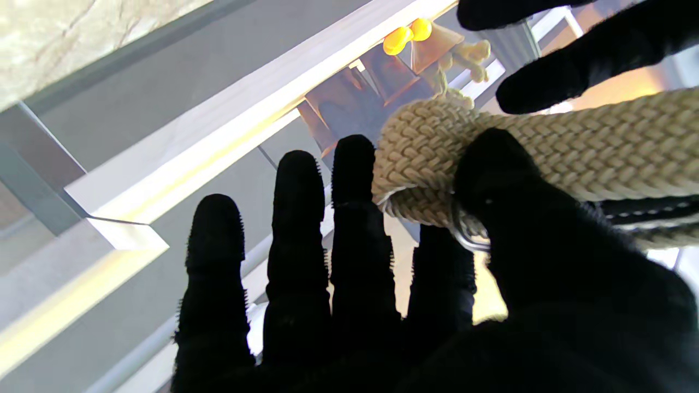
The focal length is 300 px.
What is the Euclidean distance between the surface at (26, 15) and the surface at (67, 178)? Roughly 14.4 centimetres
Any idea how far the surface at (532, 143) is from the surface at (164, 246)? Roughly 32.8 centimetres
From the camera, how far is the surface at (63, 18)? Roughly 21.4 centimetres
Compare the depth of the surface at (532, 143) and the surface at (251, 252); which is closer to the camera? The surface at (532, 143)
